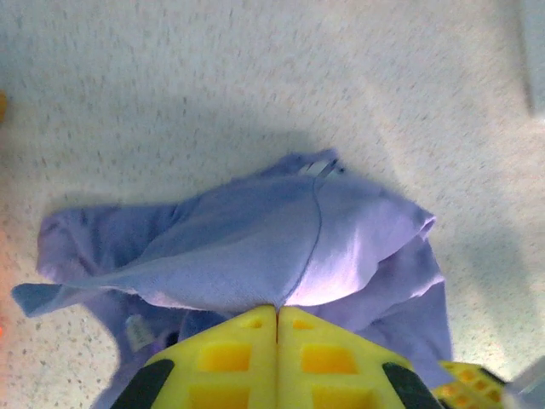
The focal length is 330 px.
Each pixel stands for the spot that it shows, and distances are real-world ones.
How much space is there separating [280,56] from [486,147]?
28.8 cm

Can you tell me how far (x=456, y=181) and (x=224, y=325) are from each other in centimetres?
39.7

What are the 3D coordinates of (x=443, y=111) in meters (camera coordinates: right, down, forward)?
(0.208, -0.113, 0.400)

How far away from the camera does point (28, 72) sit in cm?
26.1

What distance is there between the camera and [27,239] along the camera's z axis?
24.9 cm

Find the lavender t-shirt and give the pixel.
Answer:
(255,246)

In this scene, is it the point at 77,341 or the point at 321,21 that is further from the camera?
the point at 321,21

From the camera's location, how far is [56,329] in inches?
9.83

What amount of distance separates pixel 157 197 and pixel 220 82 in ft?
0.403

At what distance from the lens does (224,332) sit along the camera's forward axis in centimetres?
7.4

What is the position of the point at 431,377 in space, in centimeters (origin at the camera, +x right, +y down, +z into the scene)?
(13.3, 14.5, 27.5)

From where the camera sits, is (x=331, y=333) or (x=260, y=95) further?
(x=260, y=95)

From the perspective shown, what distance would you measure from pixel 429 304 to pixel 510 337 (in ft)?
0.441

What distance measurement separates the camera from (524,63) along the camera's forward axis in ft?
1.502

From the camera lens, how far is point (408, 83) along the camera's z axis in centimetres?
38.6

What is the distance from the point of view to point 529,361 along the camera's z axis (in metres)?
0.403

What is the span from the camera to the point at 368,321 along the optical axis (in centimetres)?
32.7
